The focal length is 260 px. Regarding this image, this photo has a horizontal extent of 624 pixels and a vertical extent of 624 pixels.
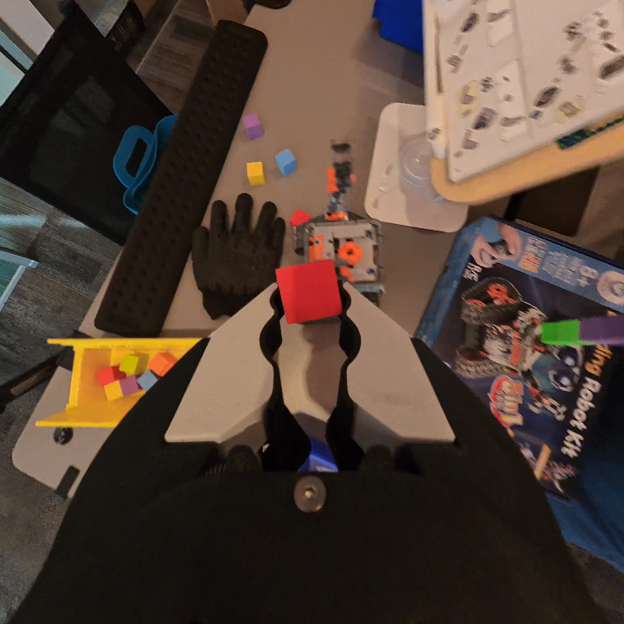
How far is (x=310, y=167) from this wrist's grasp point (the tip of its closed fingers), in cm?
39.3

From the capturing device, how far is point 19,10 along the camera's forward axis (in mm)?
1173

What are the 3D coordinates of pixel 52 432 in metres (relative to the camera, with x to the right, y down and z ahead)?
(-0.418, 0.194, 0.422)

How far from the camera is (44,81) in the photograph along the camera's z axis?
618 mm

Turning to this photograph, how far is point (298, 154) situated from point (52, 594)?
53.7 cm

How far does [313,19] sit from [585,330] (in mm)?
692

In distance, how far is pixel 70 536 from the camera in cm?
4.7

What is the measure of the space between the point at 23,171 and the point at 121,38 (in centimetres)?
179.2

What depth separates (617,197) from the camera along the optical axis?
427mm

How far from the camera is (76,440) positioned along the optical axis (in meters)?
0.42

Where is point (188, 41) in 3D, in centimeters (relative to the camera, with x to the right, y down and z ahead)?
(-85.4, -187.0, 180.7)

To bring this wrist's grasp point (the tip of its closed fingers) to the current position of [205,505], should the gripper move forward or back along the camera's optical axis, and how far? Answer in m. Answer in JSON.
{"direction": "back", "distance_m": 0.104}

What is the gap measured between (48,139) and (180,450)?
998 mm

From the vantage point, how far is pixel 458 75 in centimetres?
26.2

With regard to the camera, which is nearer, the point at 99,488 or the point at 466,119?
the point at 99,488

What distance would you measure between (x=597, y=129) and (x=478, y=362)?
253mm

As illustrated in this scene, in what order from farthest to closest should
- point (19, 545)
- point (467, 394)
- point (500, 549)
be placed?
point (19, 545) > point (467, 394) > point (500, 549)

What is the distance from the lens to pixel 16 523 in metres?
1.42

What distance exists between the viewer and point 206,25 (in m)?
1.82

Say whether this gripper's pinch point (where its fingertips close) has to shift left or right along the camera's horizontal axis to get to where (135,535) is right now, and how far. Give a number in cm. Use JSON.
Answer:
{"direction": "left", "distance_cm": 3.0}

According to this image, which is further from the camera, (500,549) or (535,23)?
(535,23)

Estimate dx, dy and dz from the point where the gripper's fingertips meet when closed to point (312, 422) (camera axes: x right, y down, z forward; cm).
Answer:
(0.1, 18.5, 25.3)

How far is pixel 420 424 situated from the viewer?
6.5 centimetres

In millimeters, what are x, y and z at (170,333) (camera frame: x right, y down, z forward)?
(-235, 36, 435)

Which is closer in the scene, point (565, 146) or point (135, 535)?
point (135, 535)

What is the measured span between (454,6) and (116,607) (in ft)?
1.51

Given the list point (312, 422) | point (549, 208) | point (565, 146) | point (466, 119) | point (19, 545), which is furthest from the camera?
point (19, 545)
